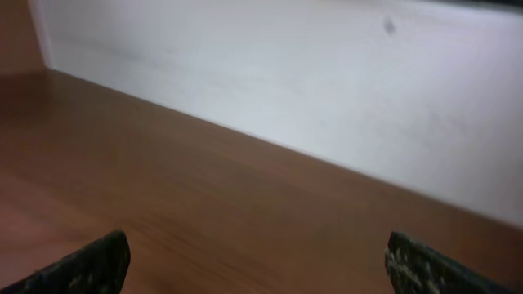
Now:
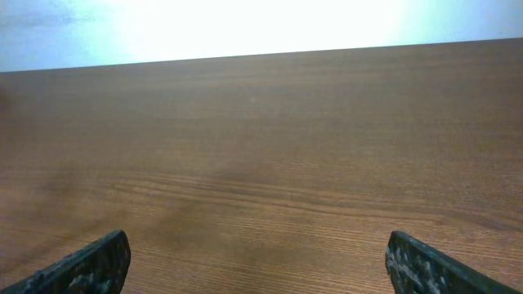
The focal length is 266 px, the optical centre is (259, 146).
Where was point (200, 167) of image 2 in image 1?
[208, 233]
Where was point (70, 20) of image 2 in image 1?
[141, 59]
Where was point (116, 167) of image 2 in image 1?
[139, 205]
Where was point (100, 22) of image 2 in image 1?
[164, 70]
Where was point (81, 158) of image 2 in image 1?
[111, 185]
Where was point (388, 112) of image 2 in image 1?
[366, 241]
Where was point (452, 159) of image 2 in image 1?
out of view
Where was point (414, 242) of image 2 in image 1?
on the gripper
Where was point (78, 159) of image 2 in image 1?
[109, 185]
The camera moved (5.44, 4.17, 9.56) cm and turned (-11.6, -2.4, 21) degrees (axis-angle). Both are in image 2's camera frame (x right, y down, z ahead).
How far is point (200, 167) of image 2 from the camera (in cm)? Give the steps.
In image 1: (208, 233)
Lens distortion: small
With the camera's turn undone = (208, 233) rotated by (11.6, 2.4, -21) degrees = (245, 187)
Shift in x = 245 - 200 = 45 px
Pixels from centre = 245 - 259 = -14 px
Depth = (focal length * move right - pixels from centre * move ahead) / shift = (266 * 5.44 - (-14) * 9.56) / 45 = (1447.04 - (-133.84)) / 45 = 1580.88 / 45 = 35.1 cm
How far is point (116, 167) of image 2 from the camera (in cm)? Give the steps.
In image 1: (139, 205)
Lens distortion: small
With the camera's turn undone = (139, 205) rotated by (11.6, 2.4, -21) degrees = (174, 186)
Shift in x = 174 - 116 = 58 px
Pixels from centre = 174 - 259 = -85 px
Depth = (focal length * move right - pixels from centre * move ahead) / shift = (266 * 5.44 - (-85) * 9.56) / 58 = (1447.04 - (-812.6)) / 58 = 2259.64 / 58 = 39.0 cm
